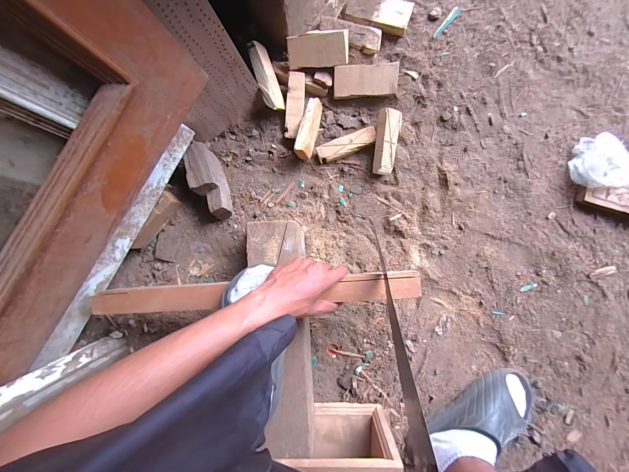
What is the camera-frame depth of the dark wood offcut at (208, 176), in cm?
55.6
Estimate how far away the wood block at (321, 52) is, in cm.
53.0
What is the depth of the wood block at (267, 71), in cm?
53.2
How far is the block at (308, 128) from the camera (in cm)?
56.1
